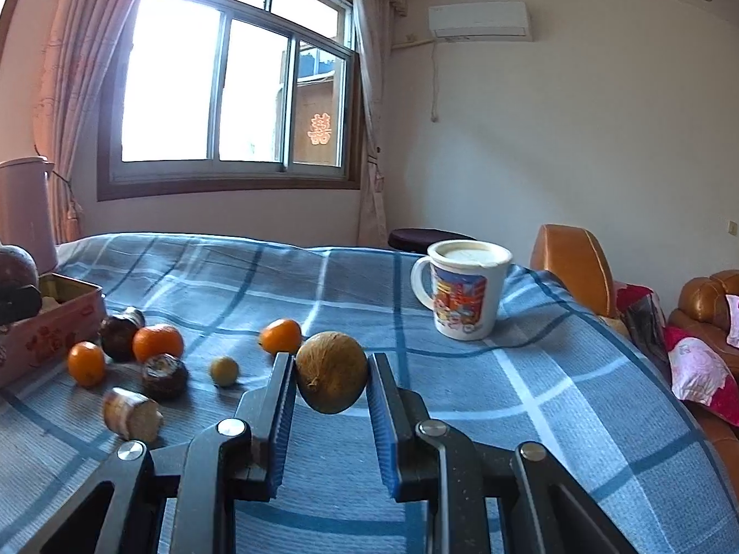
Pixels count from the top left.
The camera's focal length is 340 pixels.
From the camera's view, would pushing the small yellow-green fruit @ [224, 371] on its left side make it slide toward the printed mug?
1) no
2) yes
2
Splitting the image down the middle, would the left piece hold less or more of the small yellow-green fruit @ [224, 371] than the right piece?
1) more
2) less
1
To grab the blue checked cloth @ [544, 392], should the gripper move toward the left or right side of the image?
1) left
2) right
2
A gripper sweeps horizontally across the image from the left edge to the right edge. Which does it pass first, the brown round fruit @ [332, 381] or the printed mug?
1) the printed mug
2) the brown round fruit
2
